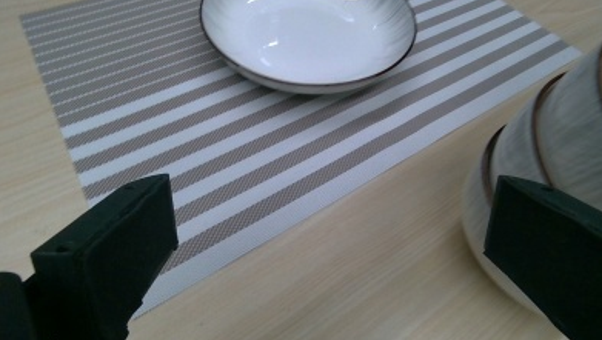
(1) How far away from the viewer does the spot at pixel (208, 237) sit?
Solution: 20.5 centimetres
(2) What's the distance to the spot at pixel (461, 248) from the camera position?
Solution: 21.3 centimetres
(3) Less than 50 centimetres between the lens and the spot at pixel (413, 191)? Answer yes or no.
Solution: yes
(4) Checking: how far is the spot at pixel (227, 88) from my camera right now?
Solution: 27.1 centimetres
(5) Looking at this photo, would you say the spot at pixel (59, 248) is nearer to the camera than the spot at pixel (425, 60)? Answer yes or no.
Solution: yes
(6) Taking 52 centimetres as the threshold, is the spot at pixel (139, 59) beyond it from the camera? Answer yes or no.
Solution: no
